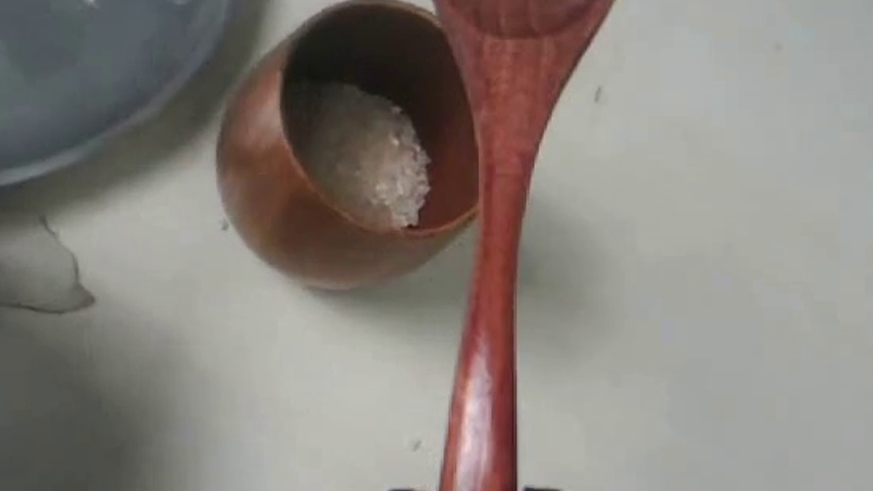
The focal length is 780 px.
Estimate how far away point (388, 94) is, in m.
0.251
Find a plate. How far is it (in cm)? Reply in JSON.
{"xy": [75, 64], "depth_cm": 24.0}
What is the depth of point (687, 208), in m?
0.353
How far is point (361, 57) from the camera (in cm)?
23.5
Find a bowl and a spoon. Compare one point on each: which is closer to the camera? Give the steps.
Bowl: pixel (385, 48), depth ≈ 23.0 cm
Spoon: pixel (520, 40), depth ≈ 12.9 cm
Comparison: 12.9 < 23.0
Answer: spoon
